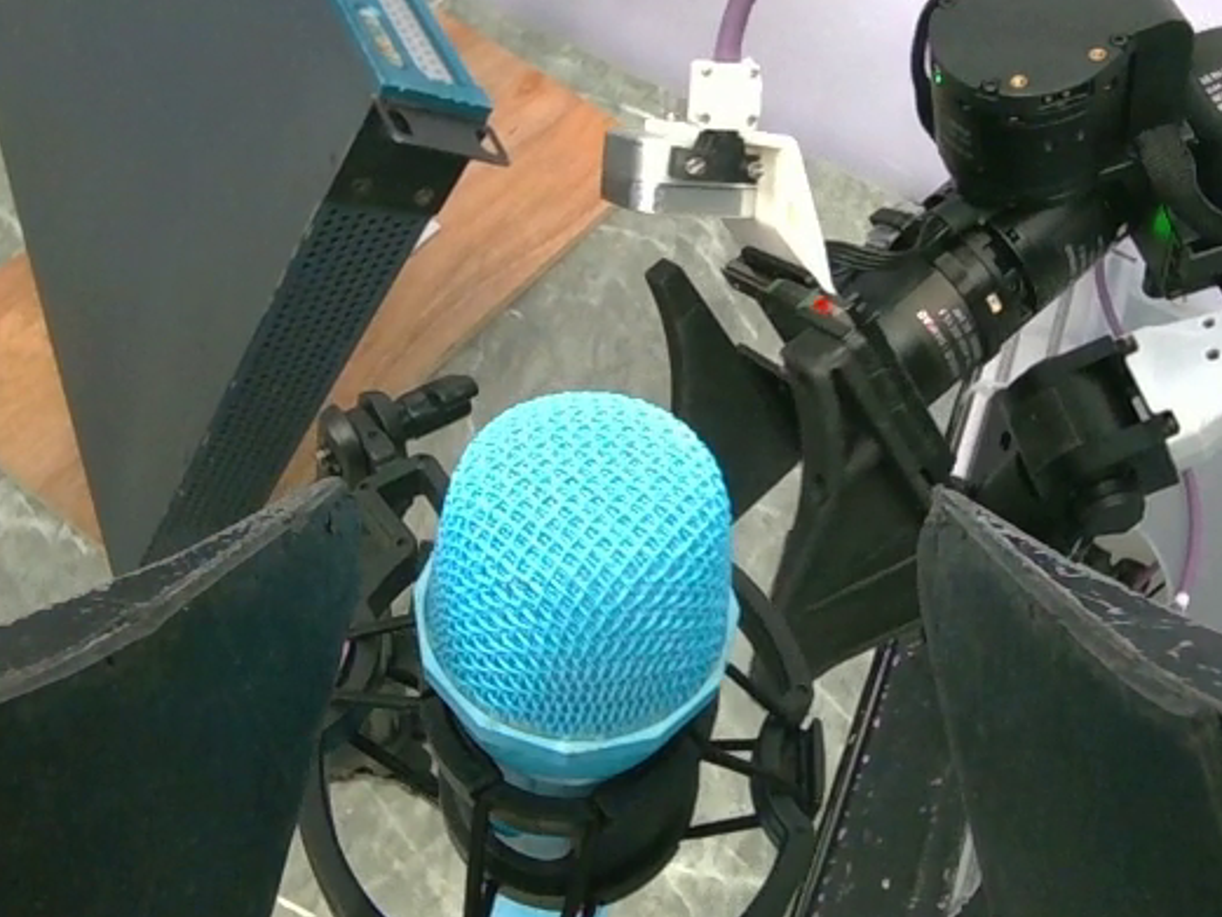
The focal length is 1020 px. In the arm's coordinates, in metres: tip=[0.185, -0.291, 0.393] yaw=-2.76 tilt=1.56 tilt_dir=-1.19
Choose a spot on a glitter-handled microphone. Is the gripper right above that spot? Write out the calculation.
Glitter-handled microphone: pixel (582, 596)
Where the gripper would land: below the image
Error right in the image ~ -0.008 m
Error up in the image ~ -0.018 m (as if seen from straight overhead; perspective puts the point's pixel above the landing spot)
Image right, in the arm's axes = (cos(yaw), sin(yaw)) = (cos(-2.76), sin(-2.76)) = (-0.928, -0.372)
Image up, in the arm's axes = (-sin(yaw), cos(yaw)) = (0.372, -0.928)
Move = error right * image right + error up * image up = -0.008 * (-0.928, -0.372) + (-0.018) * (0.372, -0.928) = (0.001, 0.020) m
New position = tip + move = (0.185, -0.291) + (0.001, 0.020) = (0.186, -0.271) m
Length of the move = sqrt(0.001**2 + 0.020**2) = 0.02002 m
Lined up (within 0.02 m)? 0.02002 >= 0.02, so no
